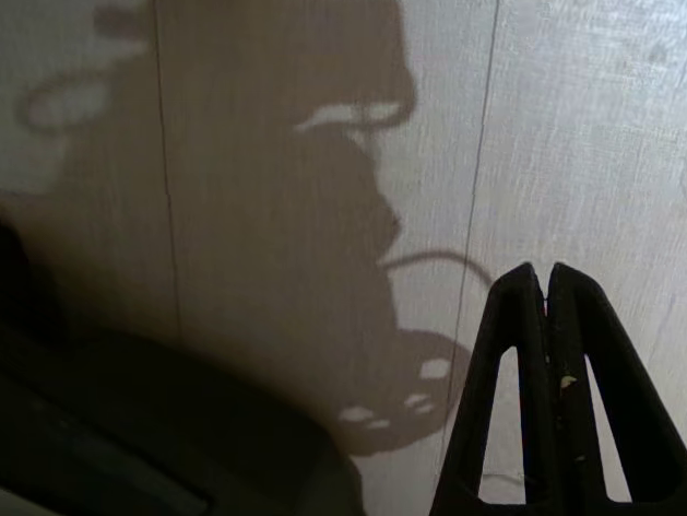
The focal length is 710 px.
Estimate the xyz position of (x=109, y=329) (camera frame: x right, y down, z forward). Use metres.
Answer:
(-0.162, 0.052, 0.545)

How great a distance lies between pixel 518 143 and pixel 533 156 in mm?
14

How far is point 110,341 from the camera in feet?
1.676

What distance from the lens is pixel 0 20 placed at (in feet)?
1.554

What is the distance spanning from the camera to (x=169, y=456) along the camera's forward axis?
0.358m

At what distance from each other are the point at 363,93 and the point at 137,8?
138mm

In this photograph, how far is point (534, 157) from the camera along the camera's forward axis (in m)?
0.450

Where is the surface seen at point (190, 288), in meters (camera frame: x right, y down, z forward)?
(-0.104, 0.022, 0.530)

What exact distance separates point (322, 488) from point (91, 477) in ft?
0.604

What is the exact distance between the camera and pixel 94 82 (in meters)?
0.480

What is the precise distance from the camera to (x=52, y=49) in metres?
0.476

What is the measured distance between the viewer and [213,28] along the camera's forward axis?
1.489 feet

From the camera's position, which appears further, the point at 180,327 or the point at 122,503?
the point at 180,327

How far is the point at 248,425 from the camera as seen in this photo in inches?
18.87

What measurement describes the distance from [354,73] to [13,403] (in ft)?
0.845

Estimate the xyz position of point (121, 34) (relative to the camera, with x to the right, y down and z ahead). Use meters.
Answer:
(-0.127, -0.131, 0.465)

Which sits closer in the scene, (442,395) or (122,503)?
(122,503)

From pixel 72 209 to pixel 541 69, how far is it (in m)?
0.321

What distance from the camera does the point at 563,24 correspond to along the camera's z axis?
0.414 metres

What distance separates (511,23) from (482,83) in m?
0.039
